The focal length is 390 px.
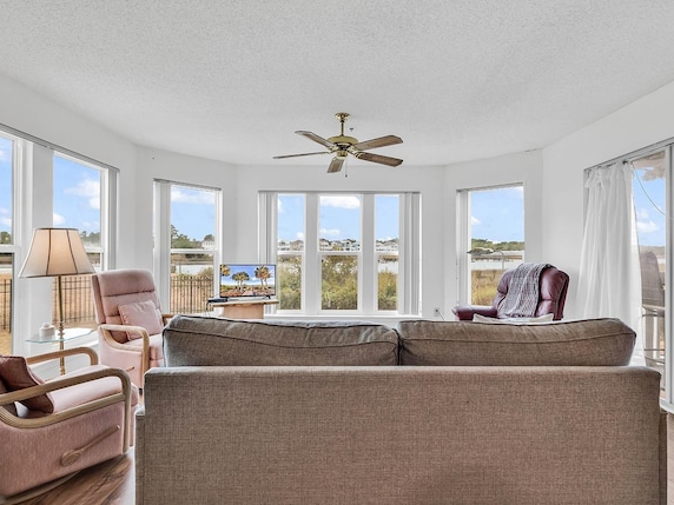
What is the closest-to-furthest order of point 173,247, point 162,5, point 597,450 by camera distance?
point 597,450, point 162,5, point 173,247

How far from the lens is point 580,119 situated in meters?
3.60

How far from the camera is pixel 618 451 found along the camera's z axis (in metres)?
1.22

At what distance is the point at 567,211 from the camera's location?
419cm

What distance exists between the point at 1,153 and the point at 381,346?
3.34m

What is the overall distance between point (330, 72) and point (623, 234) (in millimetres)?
2842

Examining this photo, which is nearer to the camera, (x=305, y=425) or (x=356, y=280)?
(x=305, y=425)

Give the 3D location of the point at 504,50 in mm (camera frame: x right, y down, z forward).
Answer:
(1027, -1239, 2365)

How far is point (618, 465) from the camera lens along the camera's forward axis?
1219 mm

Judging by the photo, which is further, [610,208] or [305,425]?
[610,208]

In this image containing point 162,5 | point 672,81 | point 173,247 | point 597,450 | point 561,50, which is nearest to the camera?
point 597,450

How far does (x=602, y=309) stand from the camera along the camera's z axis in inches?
139

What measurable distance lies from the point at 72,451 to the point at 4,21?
7.60 feet

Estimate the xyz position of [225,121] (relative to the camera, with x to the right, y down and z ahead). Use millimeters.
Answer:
(-1064, -1250, 3698)

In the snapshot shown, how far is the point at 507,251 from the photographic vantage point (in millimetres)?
5019

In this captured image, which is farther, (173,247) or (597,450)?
(173,247)

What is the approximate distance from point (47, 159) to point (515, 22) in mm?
3663

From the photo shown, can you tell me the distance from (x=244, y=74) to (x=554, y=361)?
8.41 feet

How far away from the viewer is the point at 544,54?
2418 mm

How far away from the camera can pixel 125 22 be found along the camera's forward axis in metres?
2.13

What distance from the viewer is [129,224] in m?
4.43

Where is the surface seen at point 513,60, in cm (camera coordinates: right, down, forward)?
(114, -124, 249)

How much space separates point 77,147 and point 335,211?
124 inches
